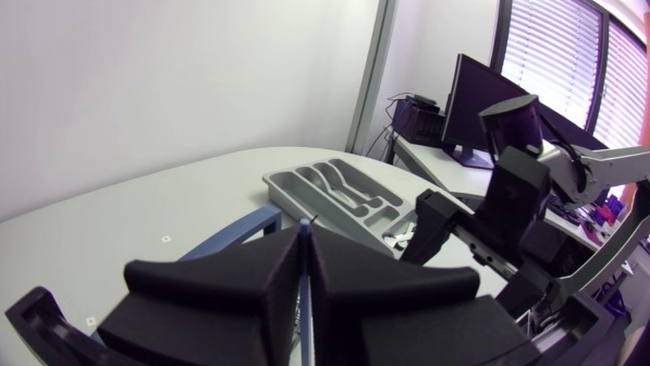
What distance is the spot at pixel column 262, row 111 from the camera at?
0.828 m
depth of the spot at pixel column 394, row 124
1.416 m
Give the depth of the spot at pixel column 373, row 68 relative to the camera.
0.836 m
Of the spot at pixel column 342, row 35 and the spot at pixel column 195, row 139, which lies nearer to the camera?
the spot at pixel column 195, row 139
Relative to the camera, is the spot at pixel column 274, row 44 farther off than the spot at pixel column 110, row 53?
yes
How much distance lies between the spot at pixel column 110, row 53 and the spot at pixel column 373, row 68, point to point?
0.847 m
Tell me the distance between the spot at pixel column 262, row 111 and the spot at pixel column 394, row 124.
0.875 m
